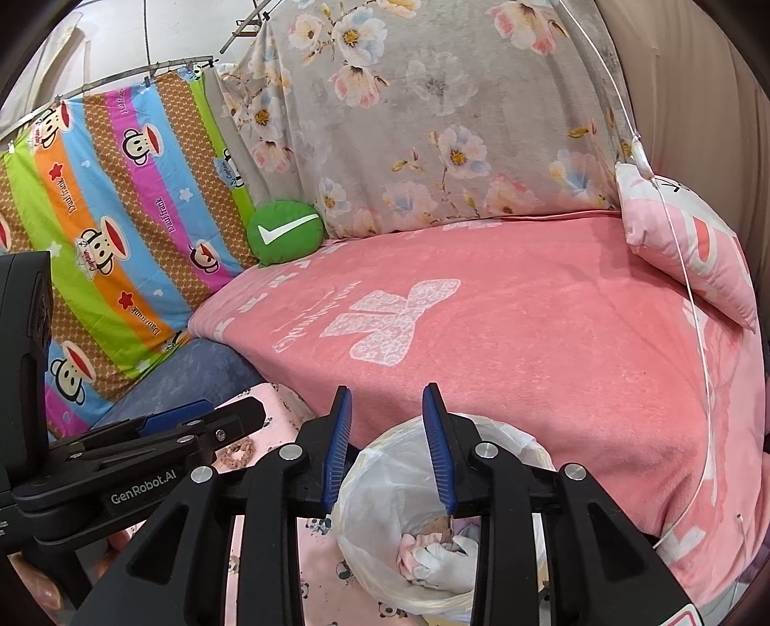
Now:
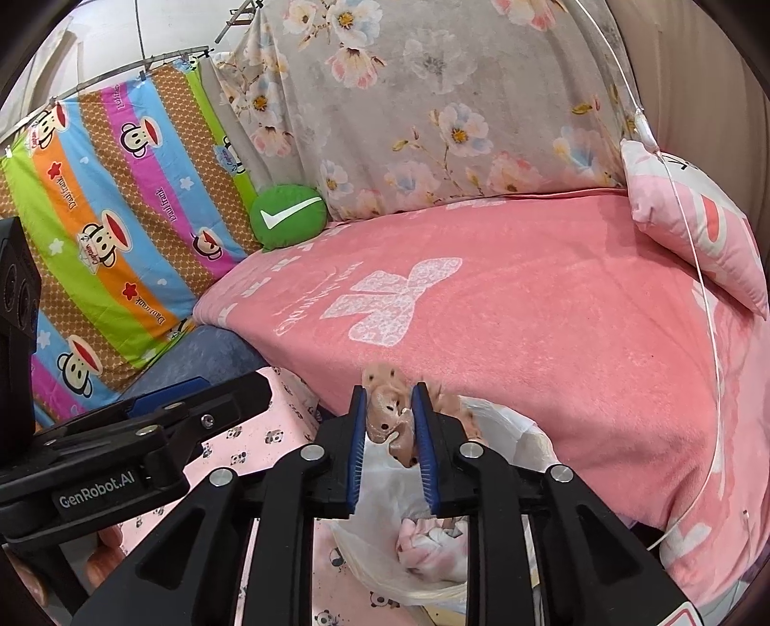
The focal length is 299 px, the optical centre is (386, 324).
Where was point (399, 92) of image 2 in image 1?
[400, 112]
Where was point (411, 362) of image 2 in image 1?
[413, 381]
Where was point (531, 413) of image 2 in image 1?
[530, 430]
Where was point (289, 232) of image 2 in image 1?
[286, 248]
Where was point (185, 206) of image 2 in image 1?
[183, 218]
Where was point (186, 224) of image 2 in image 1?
[183, 235]
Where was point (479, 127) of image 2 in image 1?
[478, 150]
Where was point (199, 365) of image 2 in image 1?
[195, 379]
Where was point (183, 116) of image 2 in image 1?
[184, 126]
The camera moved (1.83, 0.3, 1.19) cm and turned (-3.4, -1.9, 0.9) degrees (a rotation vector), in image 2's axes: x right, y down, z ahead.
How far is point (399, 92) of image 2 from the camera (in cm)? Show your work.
In image 1: (400, 112)
Lens distortion: too large to triangulate
Depth by eye ≈ 69.2 cm
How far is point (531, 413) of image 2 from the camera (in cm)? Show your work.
In image 1: (530, 430)
Lens distortion: too large to triangulate
Depth by eye ≈ 29.0 cm
